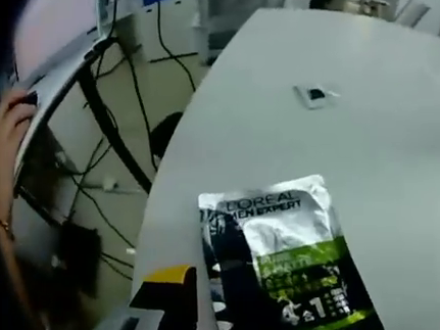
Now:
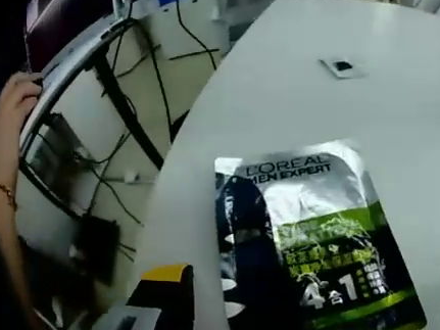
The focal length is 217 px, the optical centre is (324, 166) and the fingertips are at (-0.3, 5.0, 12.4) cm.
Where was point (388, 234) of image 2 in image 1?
[350, 263]
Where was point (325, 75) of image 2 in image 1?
[297, 104]
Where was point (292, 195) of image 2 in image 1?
[268, 230]
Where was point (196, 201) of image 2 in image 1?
[184, 232]
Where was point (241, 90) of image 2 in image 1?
[218, 119]
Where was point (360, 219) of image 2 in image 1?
[327, 250]
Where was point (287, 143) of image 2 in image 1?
[261, 179]
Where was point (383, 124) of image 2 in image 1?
[351, 157]
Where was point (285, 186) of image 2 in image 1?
[261, 221]
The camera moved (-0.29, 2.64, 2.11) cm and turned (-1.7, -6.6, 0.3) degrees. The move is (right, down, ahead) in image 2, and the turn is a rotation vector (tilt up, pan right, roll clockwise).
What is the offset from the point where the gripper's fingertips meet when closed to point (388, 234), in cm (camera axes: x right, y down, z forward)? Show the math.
Match in image 1: (350, 263)
Lens distortion: too large to triangulate
Estimated depth ≈ 13.8 cm
Right of the camera ≈ 4.4 cm
Down from the camera ≈ 4.6 cm
Offset = (right, down, depth) - fingertips = (4.4, 4.6, 13.8) - (-0.3, 5.0, 12.4) = (4.7, -0.4, 1.4) cm
Between the fingers? maybe
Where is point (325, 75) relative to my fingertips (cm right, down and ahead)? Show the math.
Match in image 1: (297, 104)
Lens distortion: too large to triangulate
Estimated depth ≈ 26.3 cm
Right of the camera ≈ 0.1 cm
Down from the camera ≈ -11.8 cm
Offset = (right, down, depth) - fingertips = (0.1, -11.8, 26.3) - (-0.3, 5.0, 12.4) = (0.4, -16.8, 13.9) cm
Between the fingers? no
